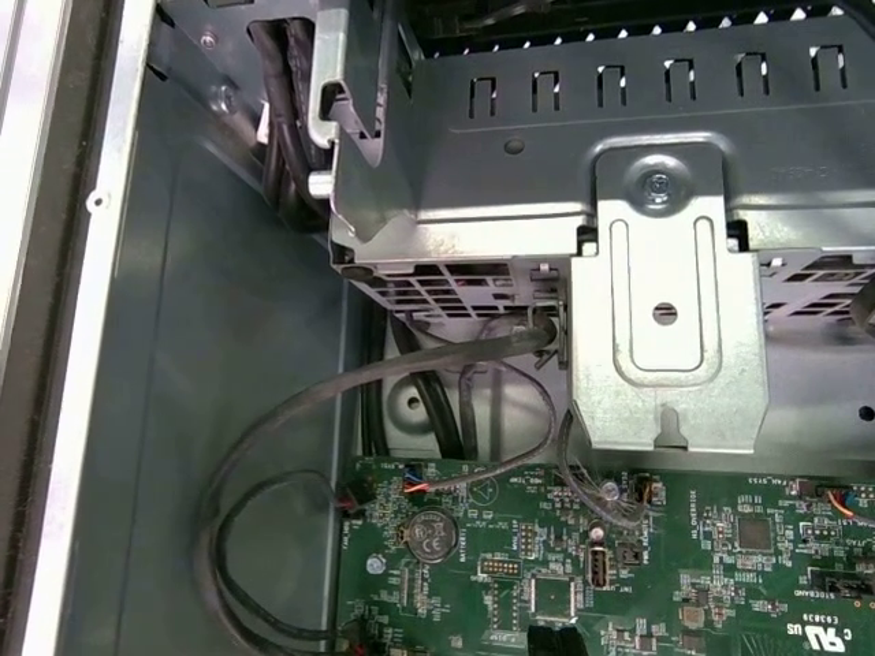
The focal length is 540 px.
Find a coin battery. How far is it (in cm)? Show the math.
Position in the image: (434, 535)
Edge pixels: (417, 513), (447, 557)
Span in the image = sqrt((447 - 417)^2 + (557 - 513)^2) = 53 px
True span: about 2.1 cm
Distance from the camera = focal length * true span / span in the image = 540 * 2.1 / 53 = 21.4 cm
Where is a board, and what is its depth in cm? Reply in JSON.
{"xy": [615, 576], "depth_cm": 20.5}
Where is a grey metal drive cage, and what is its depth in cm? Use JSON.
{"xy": [656, 274], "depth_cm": 13.1}
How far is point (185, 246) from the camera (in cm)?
12.5
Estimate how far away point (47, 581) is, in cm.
9.1
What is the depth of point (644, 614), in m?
0.20
